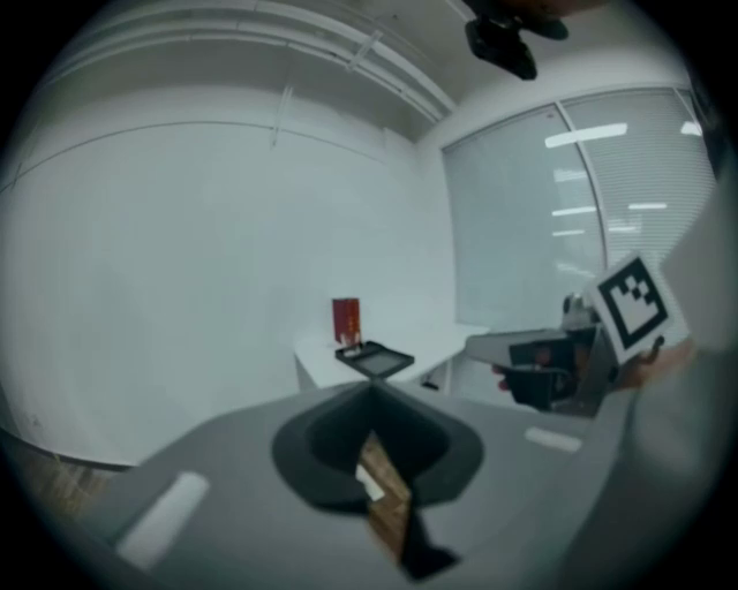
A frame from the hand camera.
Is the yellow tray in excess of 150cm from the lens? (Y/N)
not found
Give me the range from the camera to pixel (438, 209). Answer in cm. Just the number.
139.2
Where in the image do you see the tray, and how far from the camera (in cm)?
(375, 360), 74.0cm
